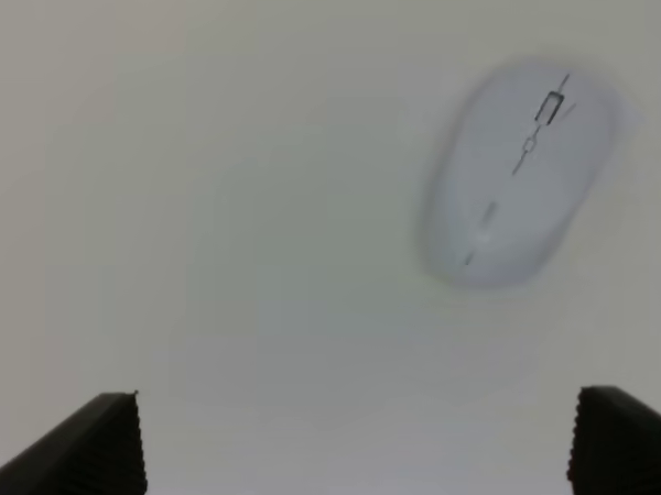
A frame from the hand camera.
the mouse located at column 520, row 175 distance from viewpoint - 30.9 cm.
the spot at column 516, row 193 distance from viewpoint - 30.9 cm.
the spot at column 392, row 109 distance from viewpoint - 32.6 cm.
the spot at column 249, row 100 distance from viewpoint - 34.2 cm.
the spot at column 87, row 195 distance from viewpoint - 35.7 cm.
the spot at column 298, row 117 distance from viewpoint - 33.6 cm.
